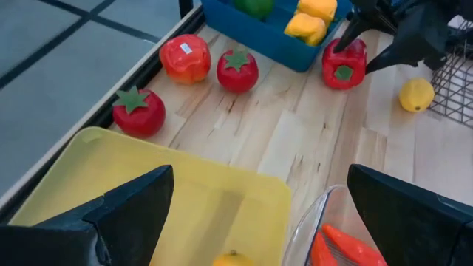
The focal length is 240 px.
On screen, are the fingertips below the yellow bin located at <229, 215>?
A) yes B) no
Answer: B)
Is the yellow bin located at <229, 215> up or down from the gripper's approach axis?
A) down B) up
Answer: A)
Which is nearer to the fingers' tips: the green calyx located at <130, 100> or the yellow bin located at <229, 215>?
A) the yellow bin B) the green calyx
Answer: A)
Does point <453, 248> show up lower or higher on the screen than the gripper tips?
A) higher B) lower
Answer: B)
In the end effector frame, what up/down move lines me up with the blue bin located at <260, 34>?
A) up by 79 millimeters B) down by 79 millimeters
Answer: A)
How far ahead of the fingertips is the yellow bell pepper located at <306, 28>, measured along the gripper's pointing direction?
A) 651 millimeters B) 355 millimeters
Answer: B)
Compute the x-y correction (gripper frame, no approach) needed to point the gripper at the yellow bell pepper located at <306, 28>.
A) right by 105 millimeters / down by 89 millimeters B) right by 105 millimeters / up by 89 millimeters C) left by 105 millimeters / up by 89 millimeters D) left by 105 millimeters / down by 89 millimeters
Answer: B)
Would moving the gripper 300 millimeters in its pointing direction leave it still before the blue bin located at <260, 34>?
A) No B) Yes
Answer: B)
